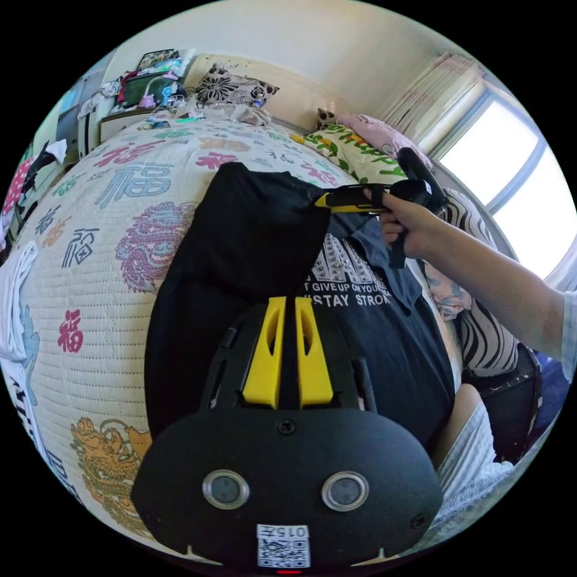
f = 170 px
### is the surface at [443, 281] nearer to camera compared to the surface at [173, 235]
No.

### What's the camera's distance to the surface at [144, 260]? (in mm) Just the number.
183

### From the camera's viewpoint, is the surface at [149, 339] closer in than the surface at [305, 412]?
No.

